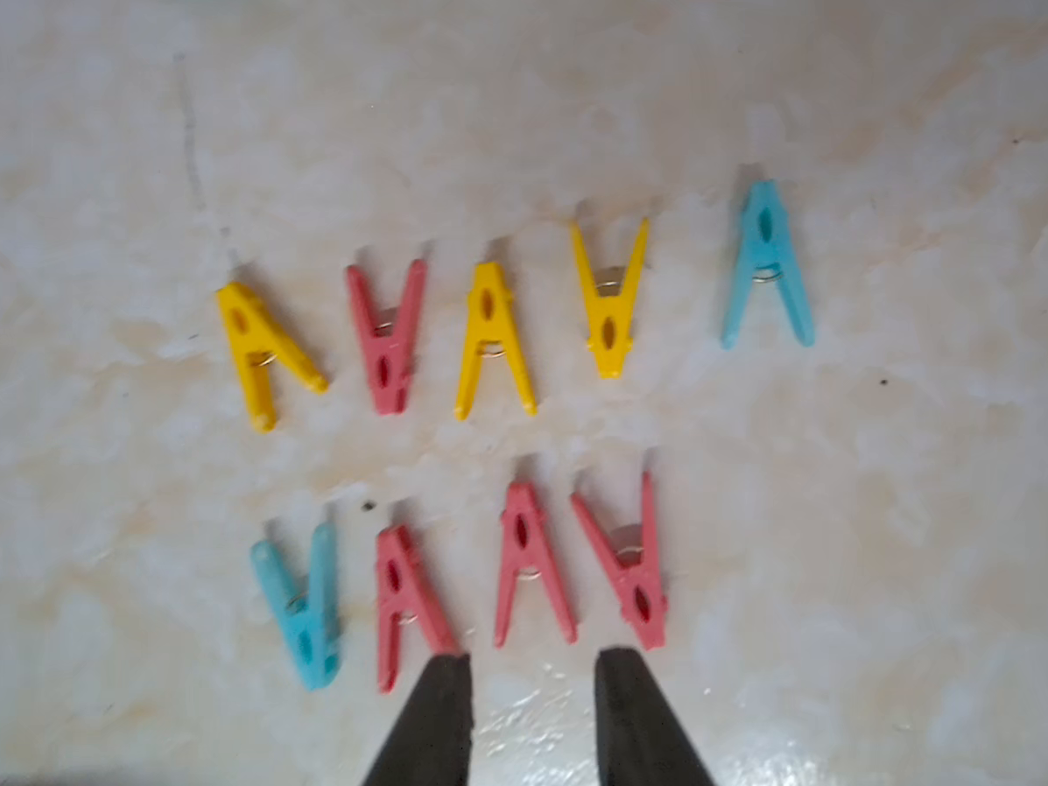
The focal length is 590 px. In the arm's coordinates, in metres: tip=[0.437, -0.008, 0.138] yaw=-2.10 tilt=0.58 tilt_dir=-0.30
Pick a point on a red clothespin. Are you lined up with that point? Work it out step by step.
Red clothespin: at (530, 557)
Where the gripper would land: (574, 547)
Error right in the picture ≈ -0.015 m
Error up in the picture ≈ -0.002 m
Picture right, in the arm's axes = (cos(yaw), sin(yaw)) = (cos(-2.10), sin(-2.10)) = (-0.505, -0.863)
Picture up, in the arm's axes = (-sin(yaw), cos(yaw)) = (0.863, -0.505)
Move = error right × picture right + error up × picture up = -0.015 × (-0.505, -0.863) + (-0.002) × (0.863, -0.505) = (0.006, 0.014) m
Target = tip + move = (0.437, -0.008) + (0.006, 0.014) = (0.443, 0.006) m
Distance to move = √(0.006² + 0.014²) = 0.015 m
Lined up (within 0.02 m)? 0.015 < 0.02, so yes
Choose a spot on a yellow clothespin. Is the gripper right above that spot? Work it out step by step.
Yellow clothespin: at (261, 341)
Where the gripper would land: (574, 547)
Error right in the picture ≈ -0.122 m
Error up in the picture ≈ 0.071 m
Picture right, in the arm's axes = (cos(yaw), sin(yaw)) = (cos(-2.10), sin(-2.10)) = (-0.505, -0.863)
Picture up, in the arm's axes = (-sin(yaw), cos(yaw)) = (0.863, -0.505)
Move = error right × picture right + error up × picture up = -0.122 × (-0.505, -0.863) + 0.071 × (0.863, -0.505) = (0.123, 0.069) m
Target = tip + move = (0.437, -0.008) + (0.123, 0.069) = (0.560, 0.061) m
Distance to move = √(0.123² + 0.069²) = 0.141 m
Lined up (within 0.02 m)? 0.141 ≥ 0.02, so no
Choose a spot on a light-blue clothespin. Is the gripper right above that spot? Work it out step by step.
Light-blue clothespin: at (763, 257)
Where the gripper would land: (574, 547)
Error right in the picture ≈ 0.066 m
Error up in the picture ≈ 0.098 m
Picture right, in the arm's axes = (cos(yaw), sin(yaw)) = (cos(-2.10), sin(-2.10)) = (-0.505, -0.863)
Picture up, in the arm's axes = (-sin(yaw), cos(yaw)) = (0.863, -0.505)
Move = error right × picture right + error up × picture up = 0.066 × (-0.505, -0.863) + 0.098 × (0.863, -0.505) = (0.051, -0.106) m
Target = tip + move = (0.437, -0.008) + (0.051, -0.106) = (0.488, -0.114) m
Distance to move = √(0.051² + (-0.106)²) = 0.118 m
Lined up (within 0.02 m)? 0.118 ≥ 0.02, so no
